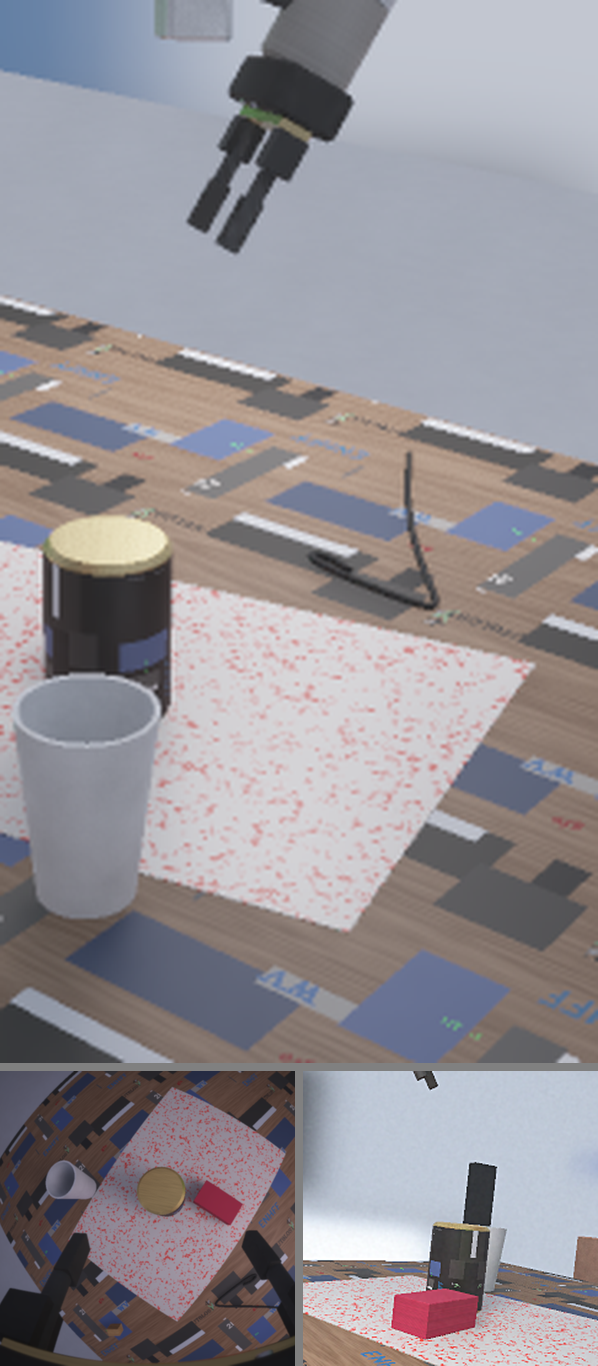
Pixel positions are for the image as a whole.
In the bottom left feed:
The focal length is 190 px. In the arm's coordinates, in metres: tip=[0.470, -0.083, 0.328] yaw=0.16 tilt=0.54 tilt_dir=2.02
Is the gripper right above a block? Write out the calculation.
Block: pixel (217, 1203)
Going straight down, the gripper lands at: (178, 1227)
Gap right in the picture ≈ 0.075 m
Gap up in the picture ≈ 0.044 m
Picture right, in the arm's axes = (cos(yaw), sin(yaw)) = (cos(0.16), sin(0.16)) = (0.987, 0.159)
Picture up, in the arm's axes = (-sin(yaw), cos(yaw)) = (-0.159, 0.987)
Move = gap right · picture right + gap up · picture up = 0.075 · (0.987, 0.159) + 0.044 · (-0.159, 0.987) = (0.067, 0.055) m
New position = tip + move = (0.470, -0.083) + (0.067, 0.055) = (0.537, -0.028) m
Distance to move = √(0.067² + 0.055²) = 0.087 m
Lined up (within 0.02 m)? 0.087 ≥ 0.02, so no
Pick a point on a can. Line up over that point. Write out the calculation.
Can: pixel (161, 1191)
Going straight down, the gripper lands at: (178, 1227)
Gap right in the picture ≈ -0.021 m
Gap up in the picture ≈ 0.056 m
Picture right, in the arm's axes = (cos(yaw), sin(yaw)) = (cos(0.16), sin(0.16)) = (0.987, 0.159)
Picture up, in the arm's axes = (-sin(yaw), cos(yaw)) = (-0.159, 0.987)
Move = gap right · picture right + gap up · picture up = -0.021 · (0.987, 0.159) + 0.056 · (-0.159, 0.987) = (-0.030, 0.052) m
New position = tip + move = (0.470, -0.083) + (-0.030, 0.052) = (0.440, -0.031) m
Distance to move = √((-0.030)² + 0.052²) = 0.060 m
Lined up before the move (within 0.02 m)? 0.060 ≥ 0.02, so no
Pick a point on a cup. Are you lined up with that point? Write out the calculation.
Cup: pixel (65, 1180)
Going straight down, the gripper lands at: (178, 1227)
Gap right in the picture ≈ -0.233 m
Gap up in the picture ≈ 0.101 m
Picture right, in the arm's axes = (cos(yaw), sin(yaw)) = (cos(0.16), sin(0.16)) = (0.987, 0.159)
Picture up, in the arm's axes = (-sin(yaw), cos(yaw)) = (-0.159, 0.987)
Move = gap right · picture right + gap up · picture up = -0.233 · (0.987, 0.159) + 0.101 · (-0.159, 0.987) = (-0.246, 0.063) m
New position = tip + move = (0.470, -0.083) + (-0.246, 0.063) = (0.224, -0.020) m
Distance to move = √((-0.246)² + 0.063²) = 0.254 m
Lined up (within 0.02 m)? 0.254 ≥ 0.02, so no
